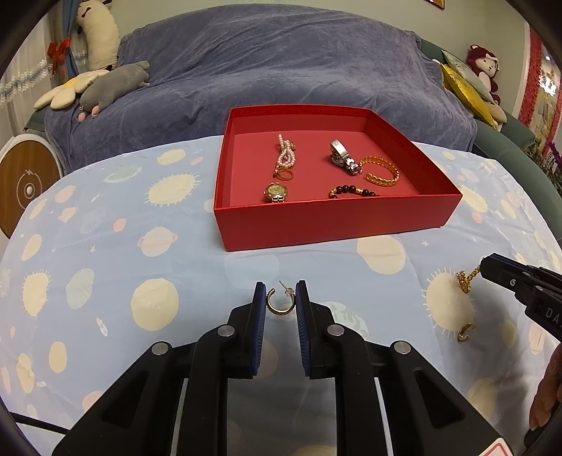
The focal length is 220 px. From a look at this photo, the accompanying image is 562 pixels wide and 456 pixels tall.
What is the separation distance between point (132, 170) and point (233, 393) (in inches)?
12.77

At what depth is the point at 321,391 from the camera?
11.0 centimetres

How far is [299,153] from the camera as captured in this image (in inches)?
11.28

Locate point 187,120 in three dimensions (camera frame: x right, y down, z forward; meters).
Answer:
(-0.347, -0.421, 0.662)

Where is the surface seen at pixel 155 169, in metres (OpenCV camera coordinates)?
(-0.182, -0.095, 0.264)

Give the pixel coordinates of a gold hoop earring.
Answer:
(280, 303)

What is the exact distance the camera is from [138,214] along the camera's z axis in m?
0.206

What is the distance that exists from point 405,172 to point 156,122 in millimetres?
823

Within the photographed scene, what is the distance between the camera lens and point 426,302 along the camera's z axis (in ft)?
0.489

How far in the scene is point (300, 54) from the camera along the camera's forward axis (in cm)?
81.6

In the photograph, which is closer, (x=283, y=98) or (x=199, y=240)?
(x=199, y=240)

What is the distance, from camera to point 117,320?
0.129 metres

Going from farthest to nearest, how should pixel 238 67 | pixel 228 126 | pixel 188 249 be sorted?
pixel 238 67, pixel 228 126, pixel 188 249

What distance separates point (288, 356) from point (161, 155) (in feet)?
1.086

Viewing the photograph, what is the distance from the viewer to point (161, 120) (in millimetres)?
640

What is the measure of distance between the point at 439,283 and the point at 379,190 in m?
0.128

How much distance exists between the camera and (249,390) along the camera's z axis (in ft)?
0.360
